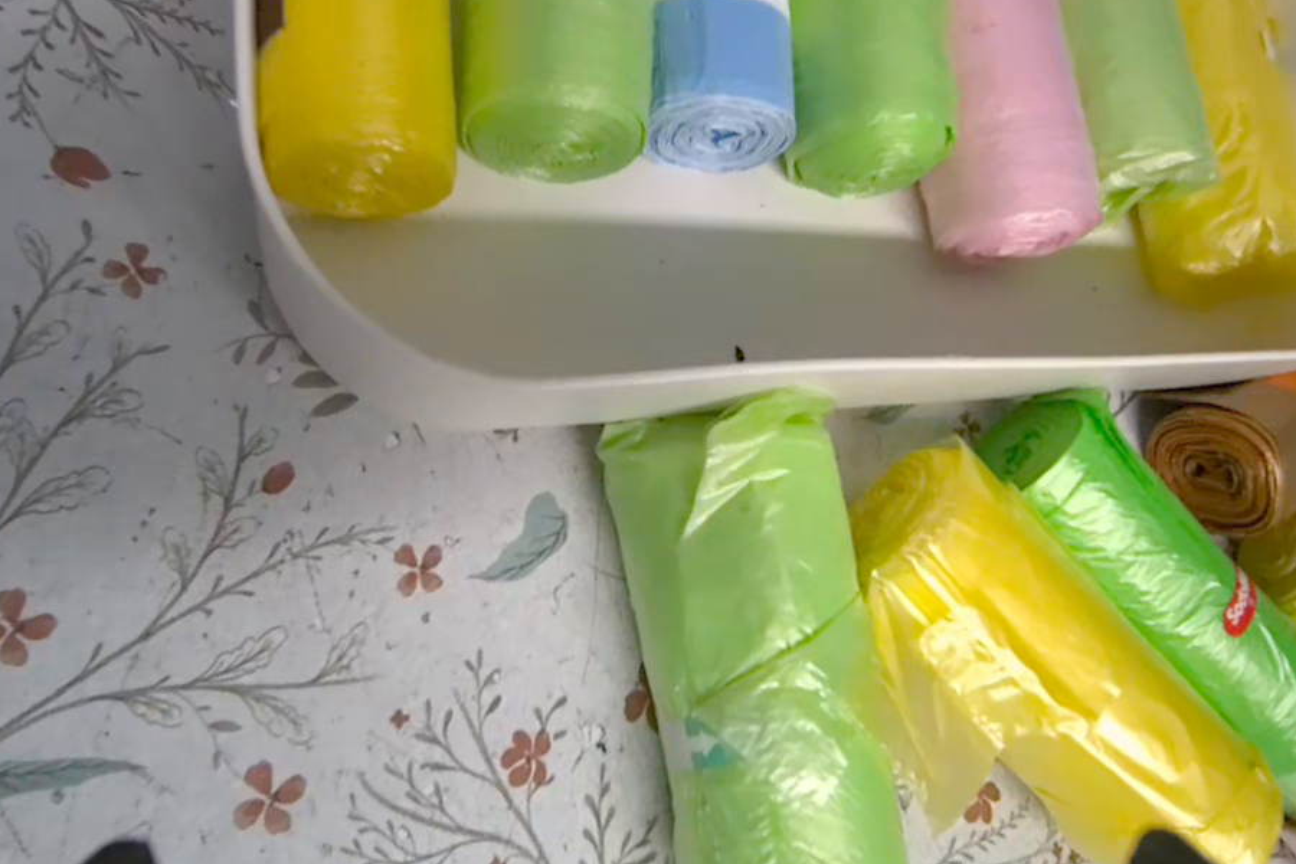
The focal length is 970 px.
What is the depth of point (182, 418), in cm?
22.1
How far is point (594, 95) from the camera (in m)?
0.23
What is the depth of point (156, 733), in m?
0.20
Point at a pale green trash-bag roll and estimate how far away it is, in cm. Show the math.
Position in the image: (725, 491)
Opposite edges: (671, 785), (879, 746)
Size in pixels = √((879 − 671)² + (785 − 746)²) = 212 px
Physical size ≈ 4.8 cm
Distance = focal length × physical size ÷ size in pixels = 970 × 4.8 ÷ 212 = 22.0 cm
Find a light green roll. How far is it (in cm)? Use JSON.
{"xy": [1138, 82], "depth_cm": 30.4}
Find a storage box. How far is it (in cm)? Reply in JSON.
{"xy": [638, 293], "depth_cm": 27.1}
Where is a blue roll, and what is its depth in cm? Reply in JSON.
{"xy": [725, 65], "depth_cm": 24.9}
